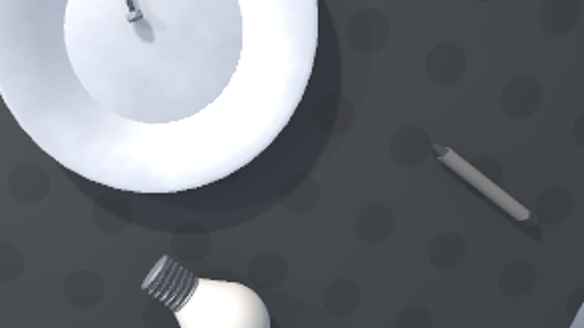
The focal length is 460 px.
Is the pen at [485, 185] or is the plate at [189, 36] the farther one from the camera? The pen is deeper.
Distance from the bolt at [134, 12] to the bulb at [213, 315]? Roughly 18.3 centimetres.
the bolt at [134, 12] or the spot at pixel [231, 259] nearer to camera The bolt at [134, 12] is nearer the lens.
Please report the distance between the lens and the bulb at [213, 315]. About 25.6 centimetres.
